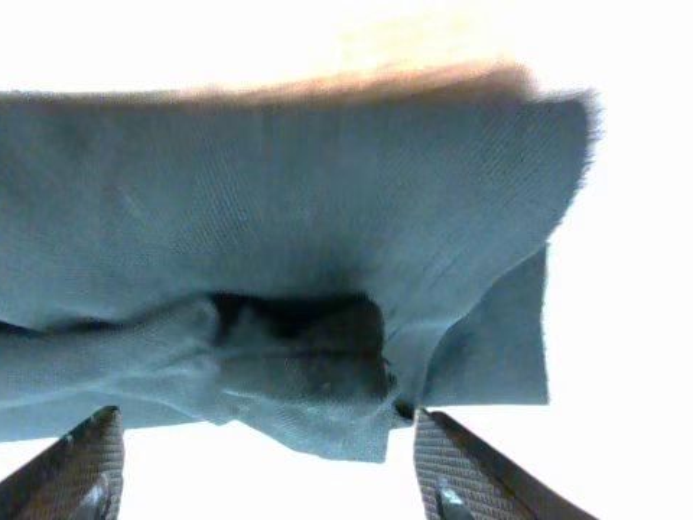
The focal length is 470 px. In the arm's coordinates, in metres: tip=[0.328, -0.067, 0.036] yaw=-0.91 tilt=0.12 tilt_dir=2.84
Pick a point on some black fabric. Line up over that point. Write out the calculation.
Black fabric: pixel (84, 250)
Where the gripper would land: (284, 389)
Offset right in the picture ~ -0.043 m
Offset up in the picture ~ 0.031 m
Picture right, in the arm's axes = (cos(yaw), sin(yaw)) = (cos(-0.91), sin(-0.91)) = (0.614, -0.790)
Picture up, in the arm's axes = (-sin(yaw), cos(yaw)) = (0.790, 0.614)
Move = offset right * picture right + offset up * picture up = -0.043 * (0.614, -0.790) + 0.031 * (0.790, 0.614) = (-0.002, 0.053) m
New position = tip + move = (0.328, -0.067) + (-0.002, 0.053) = (0.326, -0.014) m
Distance to move = sqrt((-0.002)**2 + 0.053**2) = 0.053 m
Lined up before the move (within 0.02 m)? 0.053 >= 0.02, so no
